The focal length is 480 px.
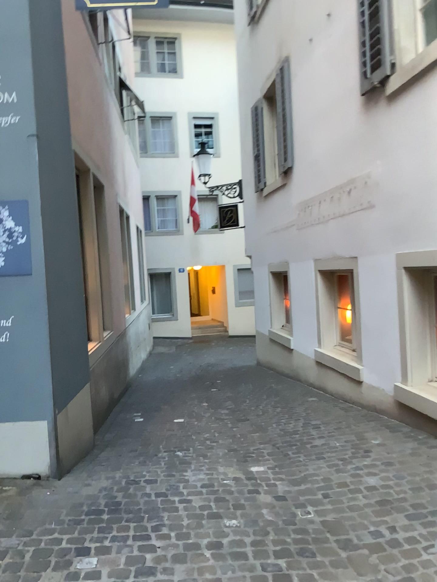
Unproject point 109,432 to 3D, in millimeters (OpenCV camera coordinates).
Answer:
(-1023, 1394, 4562)

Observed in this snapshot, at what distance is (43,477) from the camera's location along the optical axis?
321 centimetres

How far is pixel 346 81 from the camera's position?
16.3 feet

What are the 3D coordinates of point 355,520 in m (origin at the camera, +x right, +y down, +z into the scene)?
(0.74, 1.28, 2.61)

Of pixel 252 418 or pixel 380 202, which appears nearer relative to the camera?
pixel 380 202

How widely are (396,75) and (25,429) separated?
12.9 feet

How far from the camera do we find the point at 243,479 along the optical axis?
322cm

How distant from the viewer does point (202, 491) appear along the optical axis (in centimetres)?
303

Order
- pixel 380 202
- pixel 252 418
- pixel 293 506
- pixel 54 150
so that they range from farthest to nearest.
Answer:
1. pixel 252 418
2. pixel 380 202
3. pixel 54 150
4. pixel 293 506

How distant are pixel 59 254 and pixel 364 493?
2.63m

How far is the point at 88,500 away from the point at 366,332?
317 centimetres

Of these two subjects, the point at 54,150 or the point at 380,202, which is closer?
the point at 54,150

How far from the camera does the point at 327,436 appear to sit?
13.4 feet

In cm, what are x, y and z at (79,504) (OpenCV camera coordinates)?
(-81, 129, 282)

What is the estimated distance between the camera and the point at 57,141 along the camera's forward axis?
3.70m

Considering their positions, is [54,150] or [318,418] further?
[318,418]

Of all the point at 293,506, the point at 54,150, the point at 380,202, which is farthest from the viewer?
the point at 380,202

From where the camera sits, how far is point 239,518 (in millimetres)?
2664

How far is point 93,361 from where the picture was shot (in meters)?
4.69

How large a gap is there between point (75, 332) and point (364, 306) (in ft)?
9.40

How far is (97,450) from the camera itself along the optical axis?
13.0ft

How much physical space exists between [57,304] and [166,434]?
1.71 metres

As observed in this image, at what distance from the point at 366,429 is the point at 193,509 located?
6.44ft
